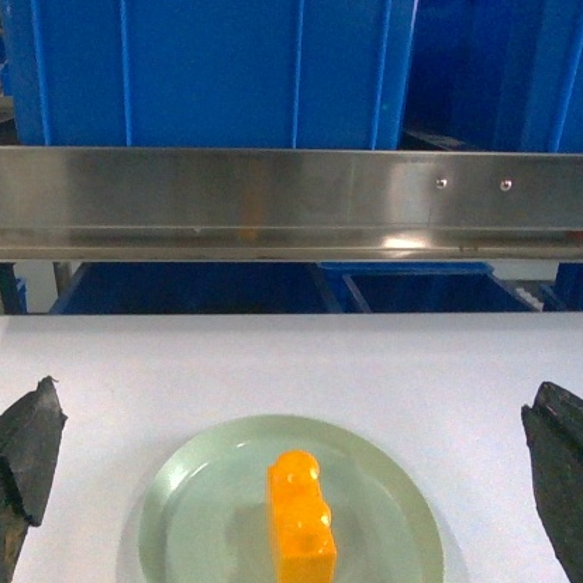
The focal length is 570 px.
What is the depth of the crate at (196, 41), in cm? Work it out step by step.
Physical size ≈ 31.3 cm
Edges: (7, 41), (410, 41)
Apparent size = 410 - 7 = 403 px
Depth = focal length × physical size / apparent size = 570 × 31.3 / 403 = 44.3 cm
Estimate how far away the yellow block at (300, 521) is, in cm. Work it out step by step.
Physical size ≈ 3.5 cm
Edges: (269, 527), (330, 517)
Apparent size = √((330 - 269)² + (527 - 517)²) = 62 px
Depth = focal length × physical size / apparent size = 570 × 3.5 / 62 = 32.2 cm
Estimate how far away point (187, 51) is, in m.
0.436
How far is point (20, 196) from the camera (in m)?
0.474
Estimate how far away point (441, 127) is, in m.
0.640
